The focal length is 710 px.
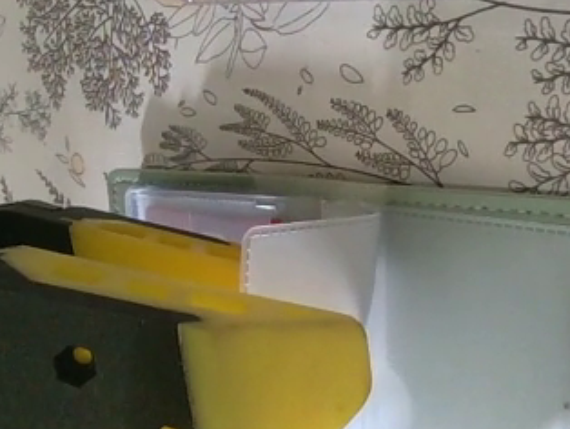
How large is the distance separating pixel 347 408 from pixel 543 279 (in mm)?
50

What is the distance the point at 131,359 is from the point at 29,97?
0.609ft

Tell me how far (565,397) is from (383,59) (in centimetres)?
8.1

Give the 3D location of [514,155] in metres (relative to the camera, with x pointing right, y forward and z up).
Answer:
(0.045, 0.141, 0.012)

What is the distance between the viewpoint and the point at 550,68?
134mm

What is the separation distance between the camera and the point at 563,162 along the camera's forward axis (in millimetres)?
135

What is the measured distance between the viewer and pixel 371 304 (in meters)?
0.168

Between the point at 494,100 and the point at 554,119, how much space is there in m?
0.013

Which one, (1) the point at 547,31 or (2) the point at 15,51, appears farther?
(2) the point at 15,51

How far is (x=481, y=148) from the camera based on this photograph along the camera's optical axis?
146 mm

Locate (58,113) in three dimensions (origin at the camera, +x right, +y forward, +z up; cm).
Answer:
(-7.8, 24.8, 3.5)

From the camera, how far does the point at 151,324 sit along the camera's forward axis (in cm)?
9.8

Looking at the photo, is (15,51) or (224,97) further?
(15,51)

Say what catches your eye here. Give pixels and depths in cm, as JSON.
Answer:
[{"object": "open card holder", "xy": [494, 348], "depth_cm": 15.1}]

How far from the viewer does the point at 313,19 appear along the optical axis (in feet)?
0.553

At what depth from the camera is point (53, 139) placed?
0.252 meters

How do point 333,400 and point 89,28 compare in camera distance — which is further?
point 89,28

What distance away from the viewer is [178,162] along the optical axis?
210 mm
